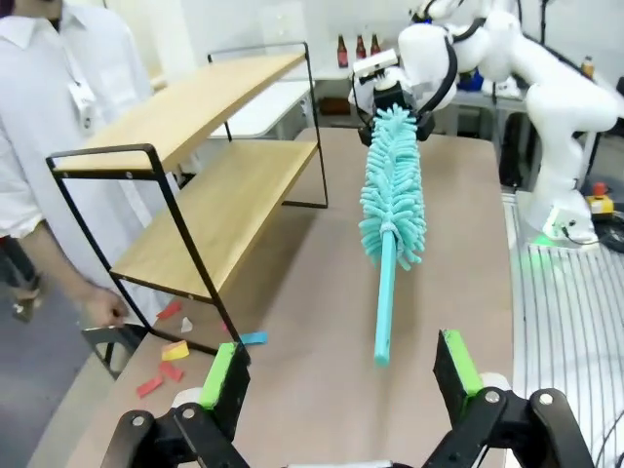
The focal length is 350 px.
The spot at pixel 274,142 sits 69.9 cm from the camera.
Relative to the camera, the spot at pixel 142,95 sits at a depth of 72.5 cm.
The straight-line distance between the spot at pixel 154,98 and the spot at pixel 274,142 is 27.4 cm.
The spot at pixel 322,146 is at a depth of 100.8 cm.
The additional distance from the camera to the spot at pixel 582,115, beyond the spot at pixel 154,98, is 8.8 cm.
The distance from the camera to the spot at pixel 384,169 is 42.2 cm.
